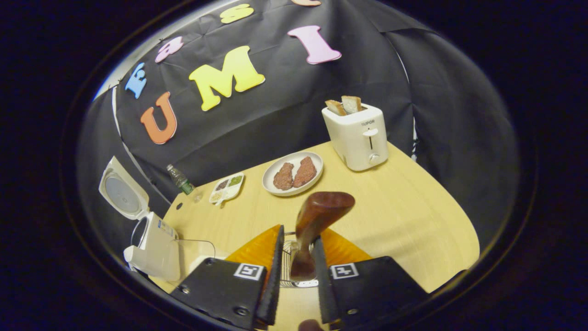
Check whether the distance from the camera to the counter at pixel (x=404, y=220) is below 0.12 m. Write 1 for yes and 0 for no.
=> 0
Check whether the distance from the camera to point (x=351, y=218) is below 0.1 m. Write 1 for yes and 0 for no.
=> 0
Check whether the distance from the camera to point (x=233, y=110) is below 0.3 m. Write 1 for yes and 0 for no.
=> 0
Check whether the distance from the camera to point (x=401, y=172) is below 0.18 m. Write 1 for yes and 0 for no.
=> 0
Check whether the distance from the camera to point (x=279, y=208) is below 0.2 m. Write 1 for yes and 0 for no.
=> 0
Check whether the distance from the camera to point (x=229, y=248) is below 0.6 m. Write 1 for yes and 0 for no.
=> 1
